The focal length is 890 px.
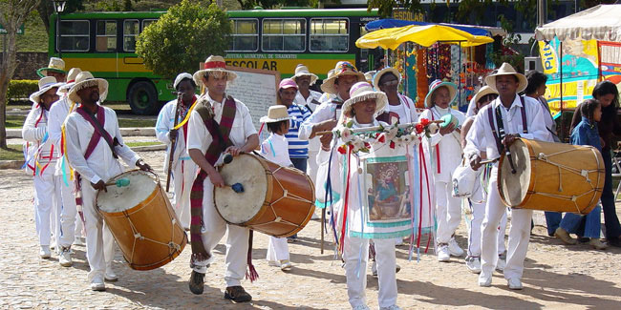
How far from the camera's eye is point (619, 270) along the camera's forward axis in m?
8.32

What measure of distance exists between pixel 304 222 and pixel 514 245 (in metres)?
1.83

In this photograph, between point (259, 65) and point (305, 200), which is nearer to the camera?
point (305, 200)

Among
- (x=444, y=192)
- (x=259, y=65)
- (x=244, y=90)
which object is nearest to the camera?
(x=444, y=192)

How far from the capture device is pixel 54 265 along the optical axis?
8.41m

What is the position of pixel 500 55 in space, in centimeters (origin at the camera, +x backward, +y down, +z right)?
(-1955, -218, 416)

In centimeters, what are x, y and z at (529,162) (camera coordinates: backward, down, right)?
(-676, 6, 166)

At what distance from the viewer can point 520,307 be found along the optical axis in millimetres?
6793

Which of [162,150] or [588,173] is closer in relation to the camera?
[588,173]

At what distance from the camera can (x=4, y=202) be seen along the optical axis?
41.1 feet

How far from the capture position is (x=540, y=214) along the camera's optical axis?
11.0 metres

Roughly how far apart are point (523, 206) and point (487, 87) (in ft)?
6.63

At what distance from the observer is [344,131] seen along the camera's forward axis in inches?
241

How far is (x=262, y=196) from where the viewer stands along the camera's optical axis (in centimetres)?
644

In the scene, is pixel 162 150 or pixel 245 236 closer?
pixel 245 236

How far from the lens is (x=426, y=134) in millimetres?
6418

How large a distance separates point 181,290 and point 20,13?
15.3 m

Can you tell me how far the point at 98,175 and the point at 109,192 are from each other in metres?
0.26

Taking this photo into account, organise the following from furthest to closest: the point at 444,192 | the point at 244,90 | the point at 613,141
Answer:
the point at 613,141, the point at 244,90, the point at 444,192

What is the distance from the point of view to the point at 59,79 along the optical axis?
10.9 meters

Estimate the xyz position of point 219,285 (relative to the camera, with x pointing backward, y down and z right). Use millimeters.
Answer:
(-7543, 1107, -771)

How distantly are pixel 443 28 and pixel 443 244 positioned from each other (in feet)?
23.3

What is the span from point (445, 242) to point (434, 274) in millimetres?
736
